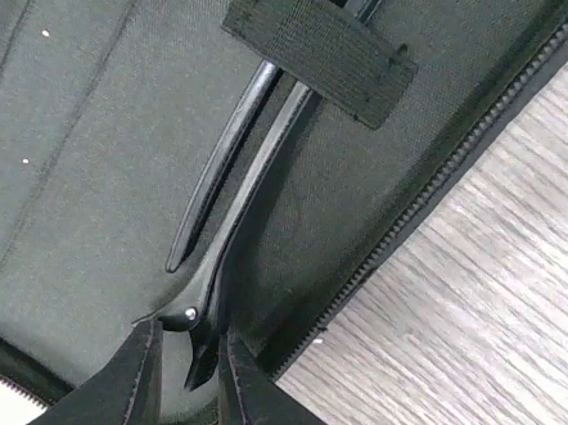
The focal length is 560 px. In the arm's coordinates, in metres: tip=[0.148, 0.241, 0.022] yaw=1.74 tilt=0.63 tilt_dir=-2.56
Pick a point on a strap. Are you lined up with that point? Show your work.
Strap: at (320, 44)
Spot straight below the gripper: (203, 334)
Gap right in the image: about 0.028 m
Gap up in the image: about 0.074 m
Image right, in the arm's axes = (cos(yaw), sin(yaw)) = (cos(1.74), sin(1.74)) = (-0.168, 0.986)
Image up, in the arm's axes = (-sin(yaw), cos(yaw)) = (-0.986, -0.168)
Move = gap right * image right + gap up * image up = 0.028 * (-0.168, 0.986) + 0.074 * (-0.986, -0.168) = (-0.078, 0.015) m
Goal = tip + move = (0.148, 0.241) + (-0.078, 0.015) = (0.070, 0.256) m
Distance to move = sqrt((-0.078)^2 + 0.015^2) = 0.079 m
Lined up (within 0.02 m)? 0.079 >= 0.02, so no
